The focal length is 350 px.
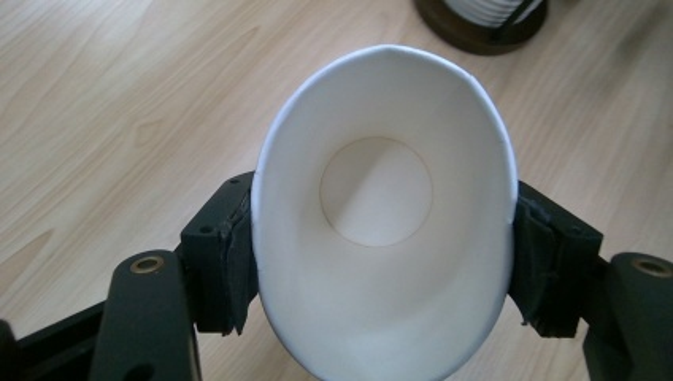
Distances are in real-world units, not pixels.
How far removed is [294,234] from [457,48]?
21.4 cm

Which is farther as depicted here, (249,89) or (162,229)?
(249,89)

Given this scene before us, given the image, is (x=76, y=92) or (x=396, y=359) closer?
(x=396, y=359)

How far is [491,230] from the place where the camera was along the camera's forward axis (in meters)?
0.09

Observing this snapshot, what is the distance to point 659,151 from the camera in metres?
0.25

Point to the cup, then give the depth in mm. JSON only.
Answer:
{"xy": [381, 215], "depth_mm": 158}

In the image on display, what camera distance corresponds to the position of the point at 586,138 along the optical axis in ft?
0.81

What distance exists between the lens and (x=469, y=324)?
8.5cm

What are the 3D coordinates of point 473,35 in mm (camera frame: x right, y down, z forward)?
(98, -111, 246)

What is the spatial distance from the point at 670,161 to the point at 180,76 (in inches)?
13.84

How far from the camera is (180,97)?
216 millimetres

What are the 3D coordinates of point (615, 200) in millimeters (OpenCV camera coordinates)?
(193, 7, 237)

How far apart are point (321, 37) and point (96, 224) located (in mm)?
184

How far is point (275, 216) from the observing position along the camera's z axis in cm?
9.1

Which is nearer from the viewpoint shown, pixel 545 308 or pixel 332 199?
pixel 545 308

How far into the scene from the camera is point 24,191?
18.9cm

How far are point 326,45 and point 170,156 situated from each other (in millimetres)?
127

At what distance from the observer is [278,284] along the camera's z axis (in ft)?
0.28
